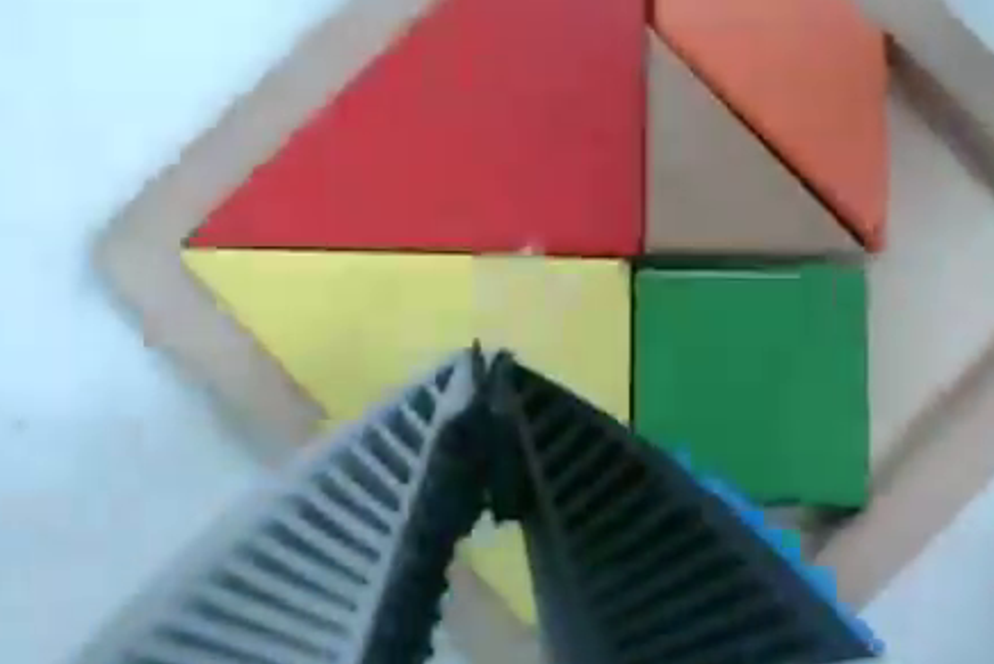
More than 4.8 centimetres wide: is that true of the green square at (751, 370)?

no

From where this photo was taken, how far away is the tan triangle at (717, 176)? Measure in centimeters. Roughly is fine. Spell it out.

fifteen centimetres

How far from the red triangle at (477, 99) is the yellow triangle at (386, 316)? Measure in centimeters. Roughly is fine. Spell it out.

three centimetres

